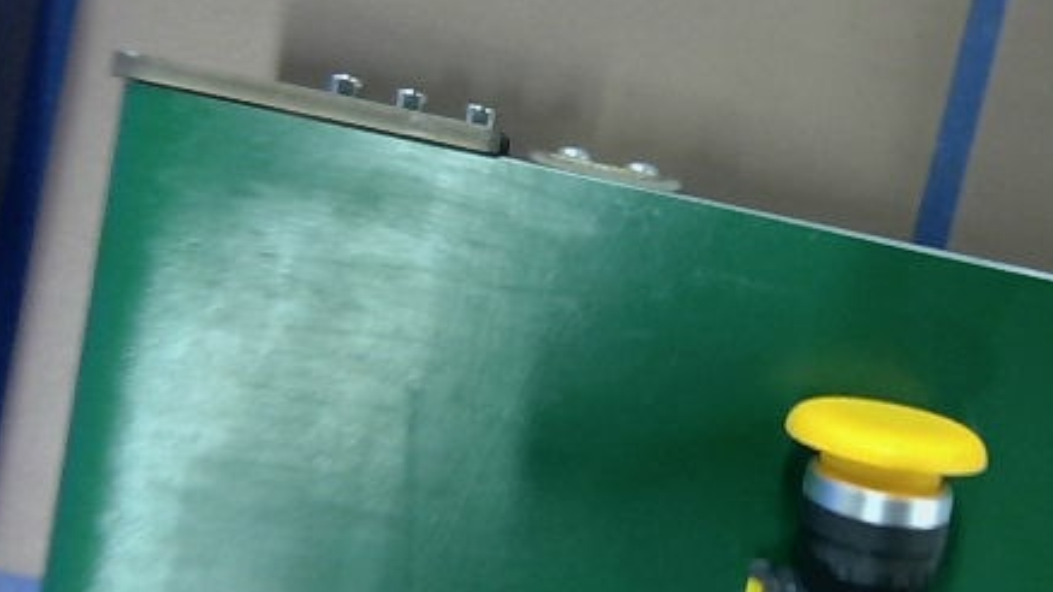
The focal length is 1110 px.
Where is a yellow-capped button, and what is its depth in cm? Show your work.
Location: (885, 446)
Opposite edges: (787, 427), (983, 467)
Span in the image = sqrt((983 - 787)^2 + (467 - 427)^2) = 200 px
Real span ≈ 4.2 cm
Distance from the camera = focal length * real span / span in the image = 1110 * 4.2 / 200 = 23.3 cm
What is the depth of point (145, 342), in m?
0.232
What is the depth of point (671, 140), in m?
0.302
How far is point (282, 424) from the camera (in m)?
0.235
